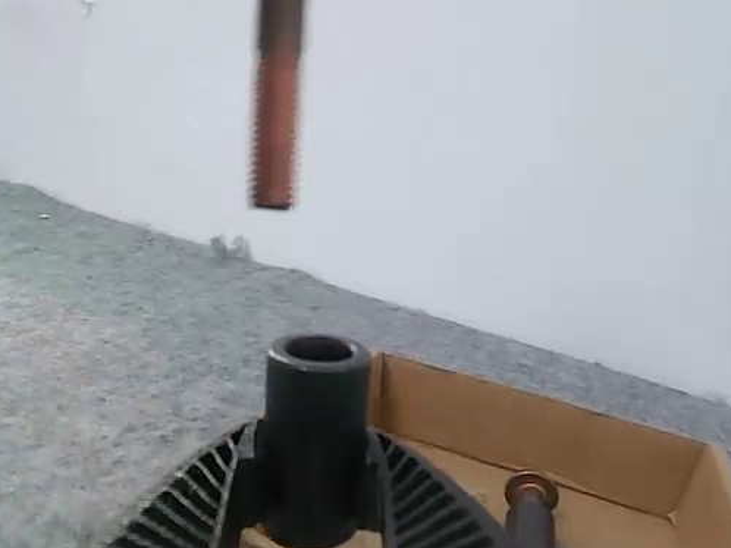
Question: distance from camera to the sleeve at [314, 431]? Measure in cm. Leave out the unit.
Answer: 11.1

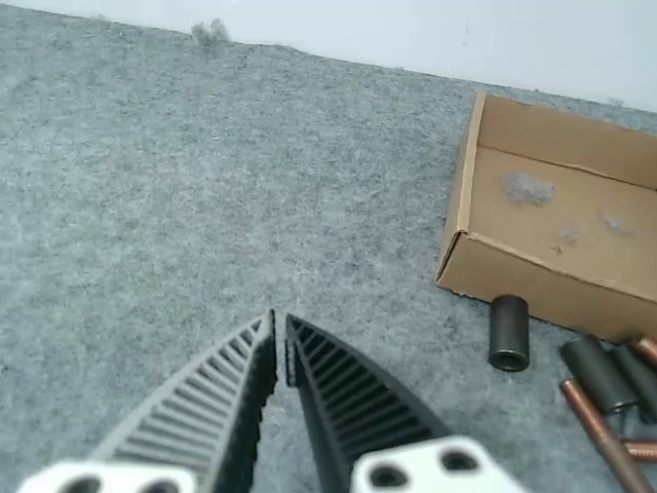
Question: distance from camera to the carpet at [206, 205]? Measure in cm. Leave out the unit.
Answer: 25.5

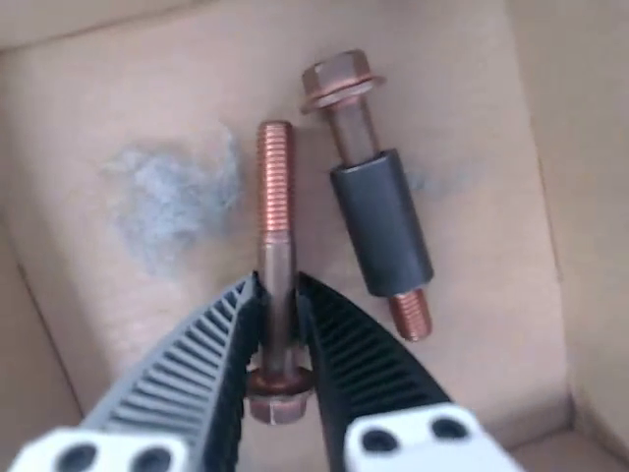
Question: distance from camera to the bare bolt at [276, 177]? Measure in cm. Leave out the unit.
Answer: 8.7

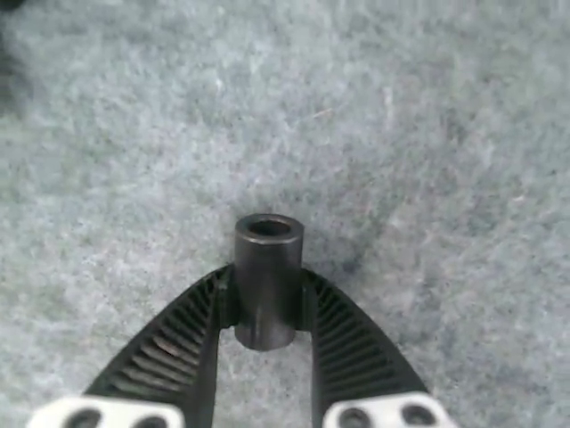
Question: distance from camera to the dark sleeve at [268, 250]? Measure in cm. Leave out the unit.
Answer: 10.3

